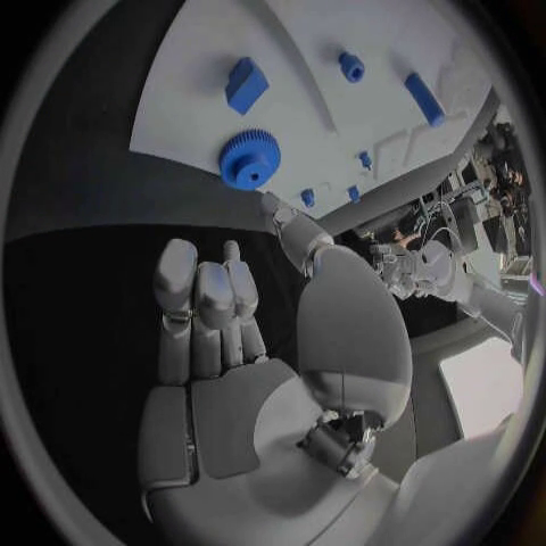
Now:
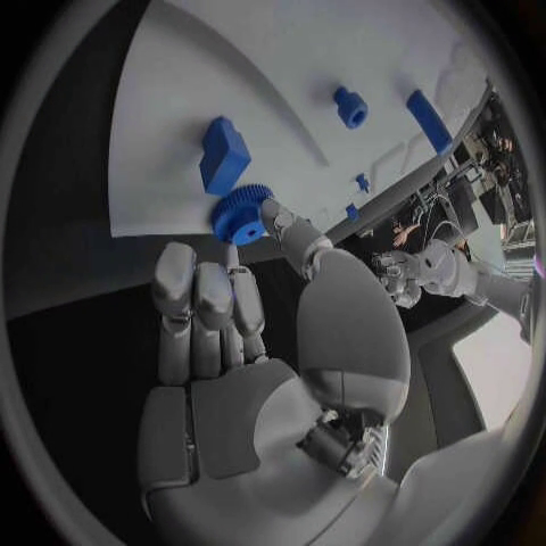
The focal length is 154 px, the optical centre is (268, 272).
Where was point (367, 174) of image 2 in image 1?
[371, 154]
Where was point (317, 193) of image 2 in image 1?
[322, 161]
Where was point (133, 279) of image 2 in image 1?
[136, 215]
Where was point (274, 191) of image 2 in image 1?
[280, 145]
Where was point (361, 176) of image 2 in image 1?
[364, 154]
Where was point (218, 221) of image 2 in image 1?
[227, 158]
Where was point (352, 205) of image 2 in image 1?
[354, 187]
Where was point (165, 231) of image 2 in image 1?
[177, 158]
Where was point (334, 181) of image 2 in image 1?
[339, 152]
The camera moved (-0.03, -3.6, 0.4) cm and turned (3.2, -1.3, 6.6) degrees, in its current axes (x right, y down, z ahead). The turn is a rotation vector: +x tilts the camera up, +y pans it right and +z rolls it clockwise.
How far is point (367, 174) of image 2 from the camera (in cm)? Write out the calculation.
In image 1: (371, 154)
Lens distortion: too large to triangulate
Estimated depth ≈ 17.3 cm
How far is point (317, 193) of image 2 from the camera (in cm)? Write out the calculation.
In image 1: (322, 161)
Lens distortion: too large to triangulate
Estimated depth ≈ 17.2 cm
